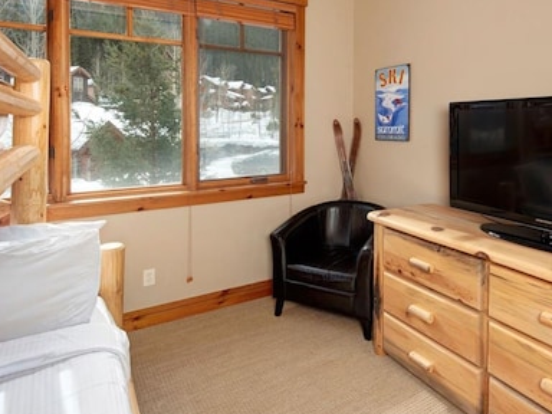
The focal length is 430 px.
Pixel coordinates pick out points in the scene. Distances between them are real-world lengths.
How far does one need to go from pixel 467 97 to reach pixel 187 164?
6.21ft

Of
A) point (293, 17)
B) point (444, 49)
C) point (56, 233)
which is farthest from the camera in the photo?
point (293, 17)

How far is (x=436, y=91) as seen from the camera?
2679mm

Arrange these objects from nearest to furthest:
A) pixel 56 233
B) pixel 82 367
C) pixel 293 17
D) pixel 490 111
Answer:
pixel 82 367, pixel 56 233, pixel 490 111, pixel 293 17

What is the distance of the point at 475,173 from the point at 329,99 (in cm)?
154

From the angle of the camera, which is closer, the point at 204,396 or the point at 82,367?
the point at 82,367

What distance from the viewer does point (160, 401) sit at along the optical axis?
85.0 inches

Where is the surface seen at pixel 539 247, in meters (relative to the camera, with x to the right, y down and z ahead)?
(1.10, 0.17, 1.66)

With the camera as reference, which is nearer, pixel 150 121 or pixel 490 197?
pixel 490 197

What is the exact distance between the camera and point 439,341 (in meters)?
2.01

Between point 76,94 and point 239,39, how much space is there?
1158mm

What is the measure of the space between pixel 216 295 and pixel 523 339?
2.11m

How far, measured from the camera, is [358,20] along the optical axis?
11.0 feet

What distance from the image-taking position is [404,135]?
2.95m

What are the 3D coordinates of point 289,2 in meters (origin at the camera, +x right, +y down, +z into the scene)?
(0.11, -1.54, 3.13)

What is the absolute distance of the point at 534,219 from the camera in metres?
1.86

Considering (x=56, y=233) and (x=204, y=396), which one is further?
(x=204, y=396)

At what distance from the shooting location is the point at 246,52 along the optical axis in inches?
124

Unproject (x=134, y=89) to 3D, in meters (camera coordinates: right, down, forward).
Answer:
(-0.90, -0.76, 2.83)

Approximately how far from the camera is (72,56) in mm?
2644

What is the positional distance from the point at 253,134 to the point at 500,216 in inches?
74.6

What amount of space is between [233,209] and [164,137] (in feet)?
2.27

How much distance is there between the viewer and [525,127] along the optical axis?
185 cm
